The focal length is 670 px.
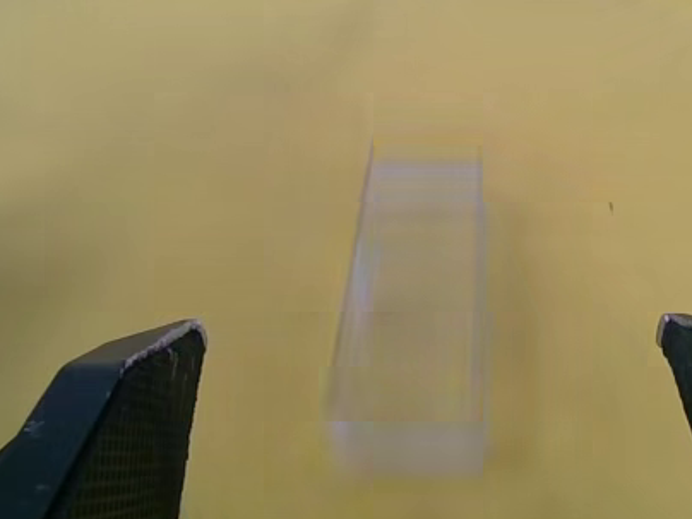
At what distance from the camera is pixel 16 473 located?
0.201ft

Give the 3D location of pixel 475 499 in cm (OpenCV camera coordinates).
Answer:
(3.0, 5.6, 15.5)

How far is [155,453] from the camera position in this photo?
3.14 inches

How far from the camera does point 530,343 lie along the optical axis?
0.183m

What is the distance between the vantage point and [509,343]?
185 mm

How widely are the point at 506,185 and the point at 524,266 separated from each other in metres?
0.036

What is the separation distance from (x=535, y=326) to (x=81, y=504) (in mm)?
147

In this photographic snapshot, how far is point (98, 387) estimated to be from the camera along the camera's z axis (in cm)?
7.1

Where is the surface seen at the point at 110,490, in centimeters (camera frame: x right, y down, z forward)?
(-2.3, 2.3, 6.6)

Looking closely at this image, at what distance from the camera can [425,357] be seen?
7.40 inches

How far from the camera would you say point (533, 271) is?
0.657ft

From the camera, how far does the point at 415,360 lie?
0.617 feet
